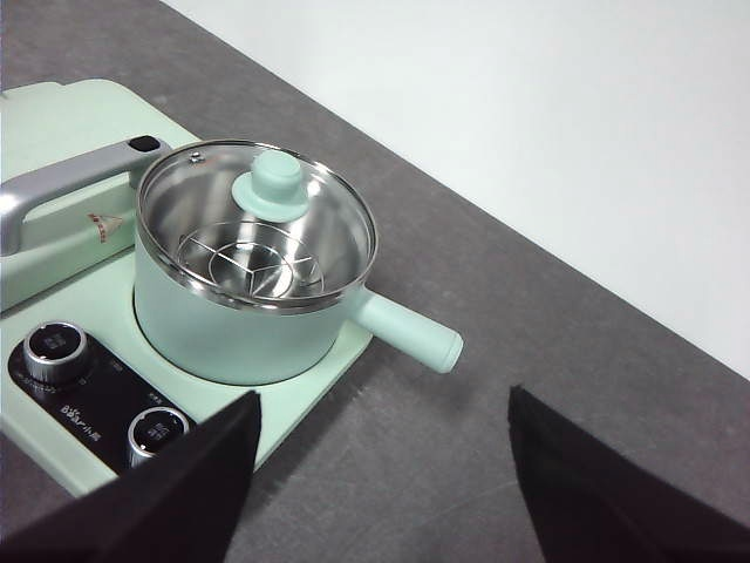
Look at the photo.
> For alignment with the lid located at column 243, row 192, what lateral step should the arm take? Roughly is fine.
9 centimetres to the left
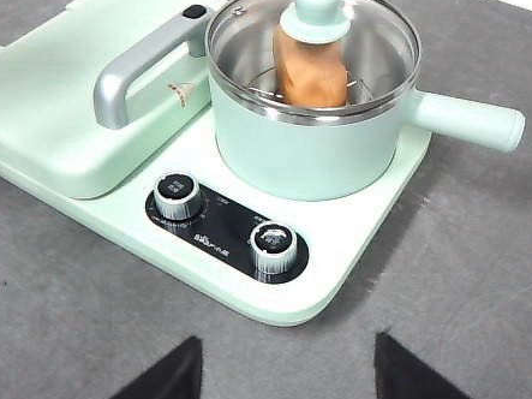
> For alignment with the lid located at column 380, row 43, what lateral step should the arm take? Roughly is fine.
7 centimetres to the right
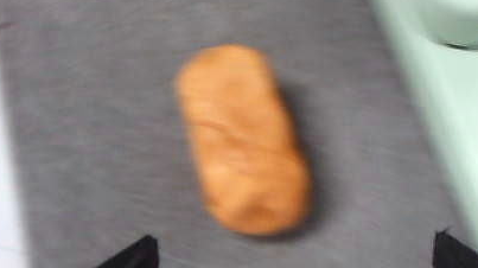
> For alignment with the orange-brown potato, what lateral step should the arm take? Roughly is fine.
2 centimetres to the left
